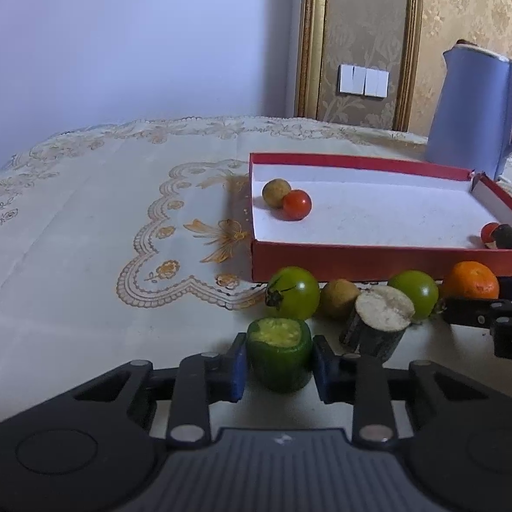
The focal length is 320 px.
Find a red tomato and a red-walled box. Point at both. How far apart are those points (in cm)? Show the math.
Red tomato: at (297, 203), depth: about 28.2 cm
Red-walled box: at (381, 218), depth: about 30.7 cm
Offset across the image: about 8.5 cm
Depth offset = 30.7 - 28.2 = 2.5 cm
Straight-line distance = sqrt(offset across the image^2 + depth offset^2) = sqrt(8.5^2 + 2.5^2) = 8.9 cm
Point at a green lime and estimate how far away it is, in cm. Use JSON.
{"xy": [417, 284], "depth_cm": 18.7}
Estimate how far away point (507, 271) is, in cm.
24.0
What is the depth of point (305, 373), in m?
0.14
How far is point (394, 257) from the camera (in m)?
0.21
